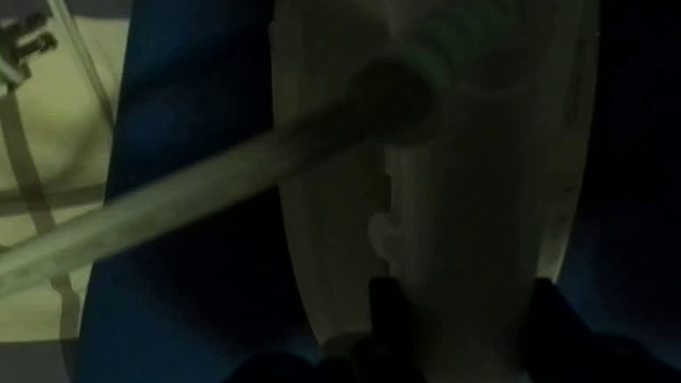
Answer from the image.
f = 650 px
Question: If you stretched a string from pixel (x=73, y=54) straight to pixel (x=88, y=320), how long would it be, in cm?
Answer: 12.1cm

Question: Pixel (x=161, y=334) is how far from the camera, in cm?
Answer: 29.7cm

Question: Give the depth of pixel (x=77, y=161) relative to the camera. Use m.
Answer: 0.284m

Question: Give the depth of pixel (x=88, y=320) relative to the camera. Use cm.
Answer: 30.2cm

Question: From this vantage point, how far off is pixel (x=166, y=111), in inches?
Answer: 10.2in

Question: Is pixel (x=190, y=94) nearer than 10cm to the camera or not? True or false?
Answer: False

